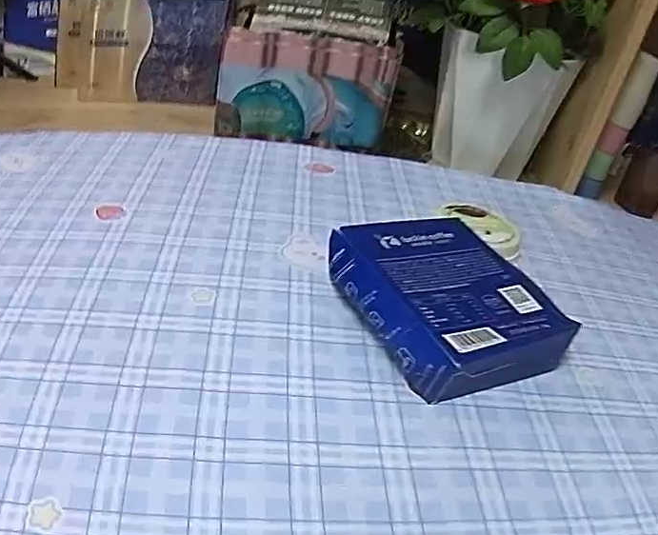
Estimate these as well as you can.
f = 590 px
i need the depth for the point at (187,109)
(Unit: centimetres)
79.2 centimetres
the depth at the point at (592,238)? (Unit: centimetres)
60.9 centimetres
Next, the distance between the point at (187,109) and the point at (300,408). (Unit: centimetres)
58.2 centimetres
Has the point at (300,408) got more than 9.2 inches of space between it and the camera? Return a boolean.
true
